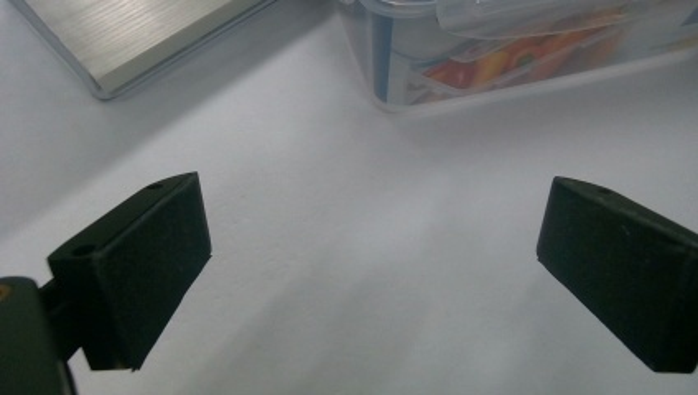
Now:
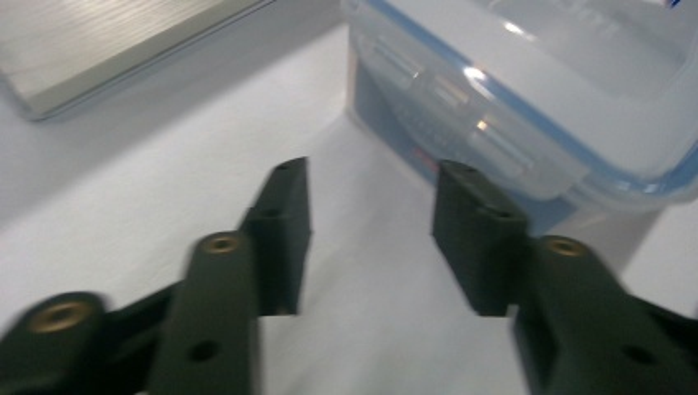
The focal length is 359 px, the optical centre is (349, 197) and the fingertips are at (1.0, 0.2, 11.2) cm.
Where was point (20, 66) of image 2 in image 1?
[91, 54]
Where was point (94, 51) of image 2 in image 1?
[150, 37]
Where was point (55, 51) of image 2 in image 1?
[118, 40]
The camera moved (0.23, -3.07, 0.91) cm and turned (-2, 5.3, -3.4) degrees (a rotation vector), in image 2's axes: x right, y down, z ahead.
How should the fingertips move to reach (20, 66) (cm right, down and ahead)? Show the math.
In image 1: (91, 54)
Lens distortion: small
Corrected for the turn = (91, 54) rotated by (2, -5.3, 3.4) degrees = (43, 10)
Disparity in y = 10 - 66 = -56 px
Pixels from centre = 10 - 197 = -187 px
Depth = (focal length * move down - pixels from centre * move ahead) / disparity = (359 * (-3.07) - (-187) * 0.91) / (-56) = (-1102.13 - (-170.17)) / (-56) = -931.96 / (-56) = 16.6 cm
Right of the camera = (x - centre x) * depth / focal length = (20 - 349) * 16.6 / 359 = -15.2 cm
Down from the camera = (y - centre y) * depth / focal length = (66 - 197) * 16.6 / 359 = -6.1 cm
From the fingertips = (right, down, depth) - fingertips = (-15.2, -6.1, 16.6) - (1.0, 0.2, 11.2) = (-16.2, -6.3, 5.4) cm
Between the fingers? no
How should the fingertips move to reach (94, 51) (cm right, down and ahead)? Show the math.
In image 1: (150, 37)
Lens distortion: small
Corrected for the turn = (150, 37) rotated by (2, -5.3, 3.4) degrees = (111, -2)
Disparity in y = -2 - 51 = -53 px
Pixels from centre = -2 - 197 = -199 px
Depth = (focal length * move down - pixels from centre * move ahead) / disparity = (359 * (-3.07) - (-199) * 0.91) / (-53) = (-1102.13 - (-181.09)) / (-53) = -921.04 / (-53) = 17.4 cm
Right of the camera = (x - centre x) * depth / focal length = (94 - 349) * 17.4 / 359 = -12.4 cm
Down from the camera = (y - centre y) * depth / focal length = (51 - 197) * 17.4 / 359 = -7.1 cm
From the fingertips = (right, down, depth) - fingertips = (-12.4, -7.1, 17.4) - (1.0, 0.2, 11.2) = (-13.4, -7.3, 6.2) cm
Between the fingers? no
